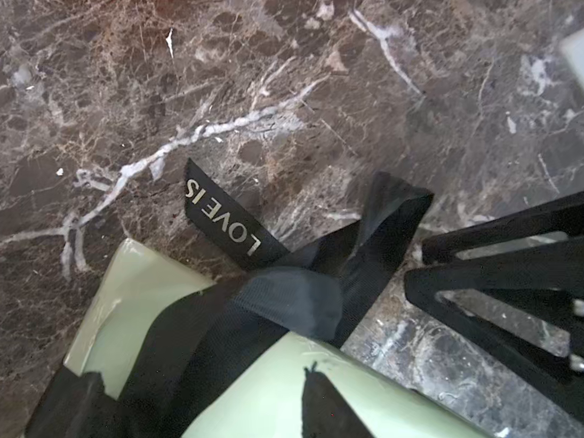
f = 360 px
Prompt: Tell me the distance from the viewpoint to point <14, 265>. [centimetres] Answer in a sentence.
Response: The depth of point <14, 265> is 16.5 centimetres.

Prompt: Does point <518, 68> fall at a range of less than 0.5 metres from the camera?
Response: yes

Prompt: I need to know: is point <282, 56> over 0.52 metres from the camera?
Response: no

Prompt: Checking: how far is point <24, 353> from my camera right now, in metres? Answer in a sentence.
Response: Seen from the camera, point <24, 353> lies at a depth of 0.163 metres.

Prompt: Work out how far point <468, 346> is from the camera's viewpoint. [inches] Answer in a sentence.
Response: Along the camera's viewing axis, point <468, 346> is 9.9 inches out.

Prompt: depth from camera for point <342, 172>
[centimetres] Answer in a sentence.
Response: Relative to the camera, point <342, 172> sits at a depth of 23.9 centimetres.

